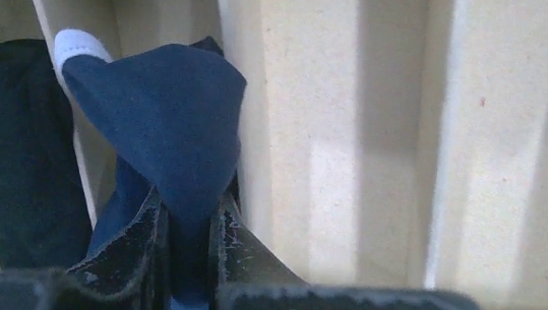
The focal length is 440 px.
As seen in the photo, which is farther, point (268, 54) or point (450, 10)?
point (268, 54)

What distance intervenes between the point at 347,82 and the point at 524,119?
0.059 metres

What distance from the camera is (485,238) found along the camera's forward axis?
0.588ft

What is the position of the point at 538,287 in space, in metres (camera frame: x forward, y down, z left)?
(0.185, 0.051, -0.101)

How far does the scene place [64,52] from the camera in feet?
0.417

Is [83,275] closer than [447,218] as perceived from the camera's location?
Yes

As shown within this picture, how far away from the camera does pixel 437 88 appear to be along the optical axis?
127mm

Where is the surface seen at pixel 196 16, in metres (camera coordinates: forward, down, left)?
(0.160, -0.052, 0.029)

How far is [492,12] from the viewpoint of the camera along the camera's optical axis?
145 mm

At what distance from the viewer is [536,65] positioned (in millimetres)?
150

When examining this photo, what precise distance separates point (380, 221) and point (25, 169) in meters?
0.136

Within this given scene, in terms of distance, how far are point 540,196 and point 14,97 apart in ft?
0.603

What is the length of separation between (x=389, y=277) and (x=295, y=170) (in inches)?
2.46

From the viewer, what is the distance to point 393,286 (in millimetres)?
196

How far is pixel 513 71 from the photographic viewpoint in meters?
0.152

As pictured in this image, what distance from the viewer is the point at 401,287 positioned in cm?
19.4

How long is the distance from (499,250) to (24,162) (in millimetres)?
178

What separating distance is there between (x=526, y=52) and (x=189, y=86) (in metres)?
0.108

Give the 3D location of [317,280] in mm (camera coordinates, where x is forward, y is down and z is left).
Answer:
(201, 55, -19)

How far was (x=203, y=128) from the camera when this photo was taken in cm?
11.9

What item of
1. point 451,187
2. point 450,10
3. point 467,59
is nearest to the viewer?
point 450,10

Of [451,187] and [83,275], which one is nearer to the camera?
[83,275]

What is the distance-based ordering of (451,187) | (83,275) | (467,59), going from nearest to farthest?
1. (83,275)
2. (467,59)
3. (451,187)
